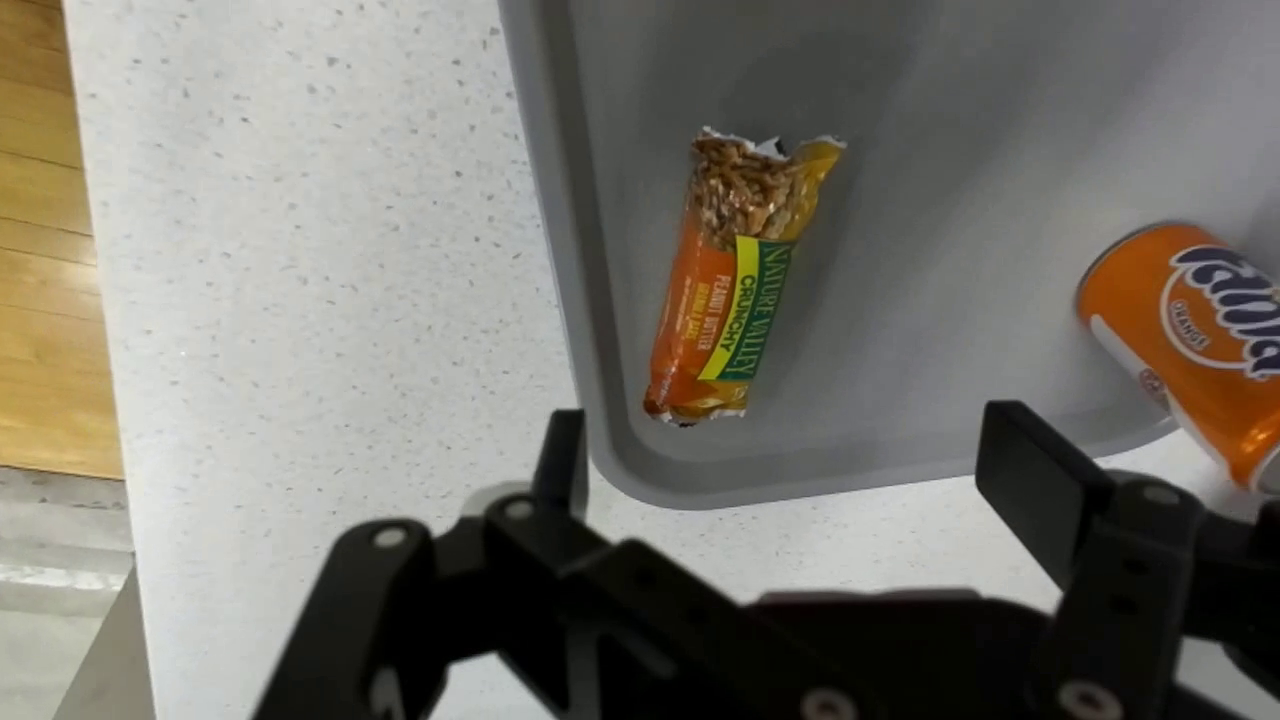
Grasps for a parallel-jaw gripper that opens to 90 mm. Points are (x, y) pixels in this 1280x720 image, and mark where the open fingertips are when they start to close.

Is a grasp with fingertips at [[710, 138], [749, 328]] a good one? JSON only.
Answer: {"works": false, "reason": "too_narrow"}

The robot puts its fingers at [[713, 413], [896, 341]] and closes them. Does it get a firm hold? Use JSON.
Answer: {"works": false, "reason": "slips"}

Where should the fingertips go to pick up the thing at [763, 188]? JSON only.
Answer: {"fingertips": [[642, 271], [794, 284]]}

